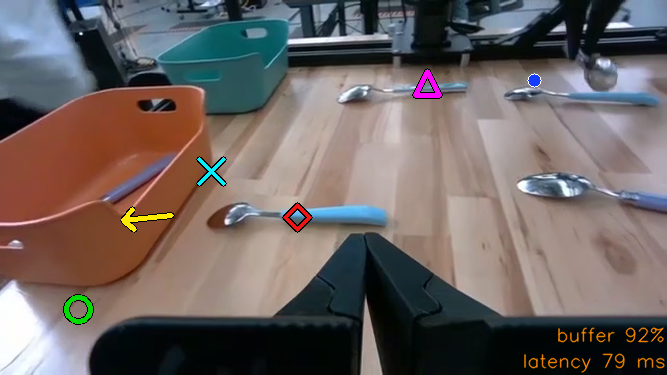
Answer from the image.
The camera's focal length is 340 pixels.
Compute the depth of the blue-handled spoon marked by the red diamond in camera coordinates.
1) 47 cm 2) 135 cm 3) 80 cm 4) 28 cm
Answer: 4) 28 cm
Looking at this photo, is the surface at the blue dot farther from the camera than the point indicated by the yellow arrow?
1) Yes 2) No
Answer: 1) Yes
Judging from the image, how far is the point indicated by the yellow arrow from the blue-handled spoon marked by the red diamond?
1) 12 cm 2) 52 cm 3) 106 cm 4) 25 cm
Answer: 1) 12 cm
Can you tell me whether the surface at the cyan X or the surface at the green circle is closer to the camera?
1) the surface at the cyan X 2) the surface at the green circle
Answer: 2) the surface at the green circle
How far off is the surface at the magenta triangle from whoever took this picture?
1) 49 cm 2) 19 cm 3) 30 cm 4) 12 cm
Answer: 1) 49 cm
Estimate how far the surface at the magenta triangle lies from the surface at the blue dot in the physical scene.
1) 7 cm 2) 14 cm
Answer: 2) 14 cm
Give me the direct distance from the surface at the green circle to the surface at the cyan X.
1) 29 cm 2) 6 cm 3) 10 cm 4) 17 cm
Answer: 4) 17 cm
